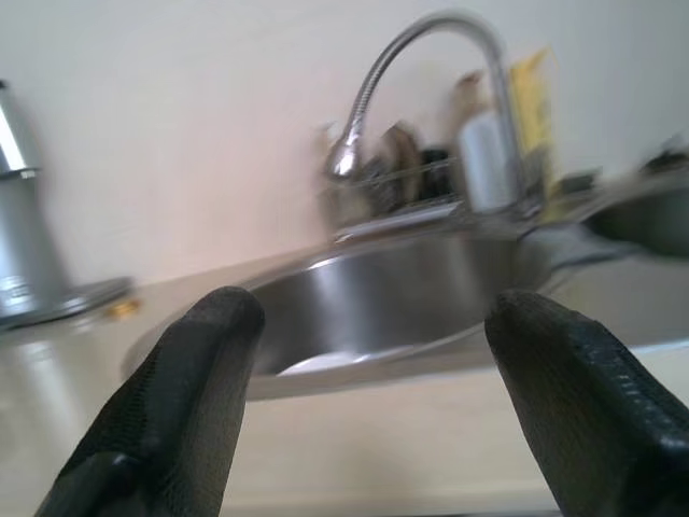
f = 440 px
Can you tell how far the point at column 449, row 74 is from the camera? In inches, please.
It's 24.5 inches away.
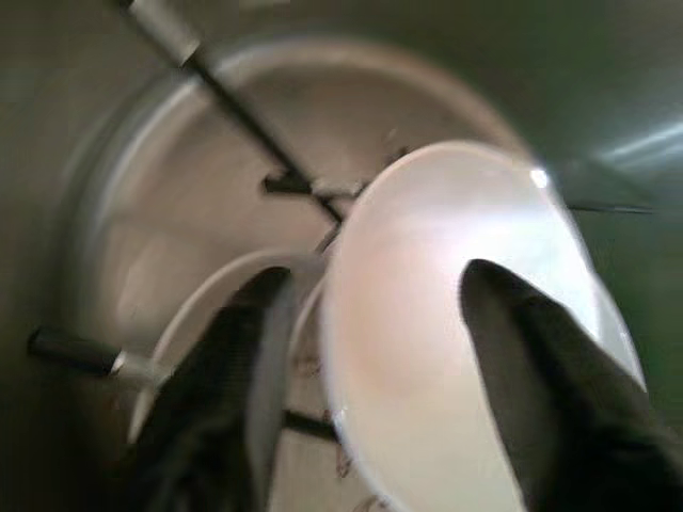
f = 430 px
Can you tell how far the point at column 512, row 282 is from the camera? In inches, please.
It's 3.3 inches away.
